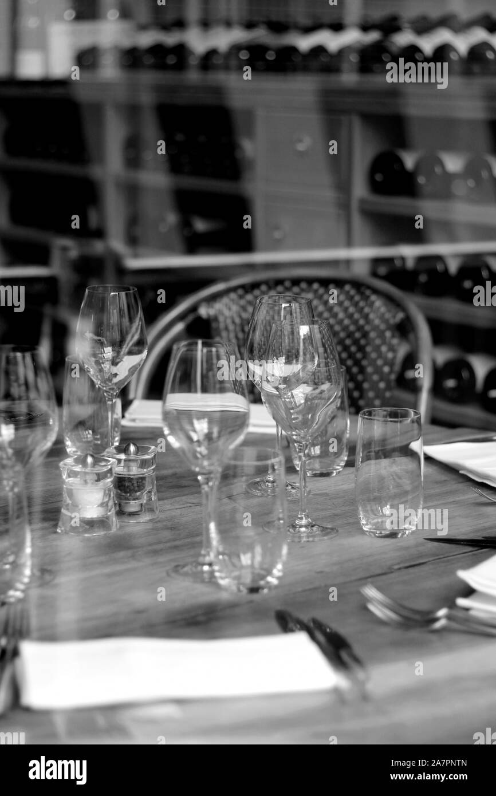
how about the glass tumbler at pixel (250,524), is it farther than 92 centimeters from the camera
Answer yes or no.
Yes

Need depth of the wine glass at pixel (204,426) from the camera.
133 centimeters or so.

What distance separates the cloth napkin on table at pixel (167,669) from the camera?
It's about 118 centimeters away.

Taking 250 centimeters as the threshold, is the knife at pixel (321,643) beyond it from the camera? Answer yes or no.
No

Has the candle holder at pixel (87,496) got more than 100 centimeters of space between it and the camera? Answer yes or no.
Yes

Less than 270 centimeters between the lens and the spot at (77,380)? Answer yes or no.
Yes

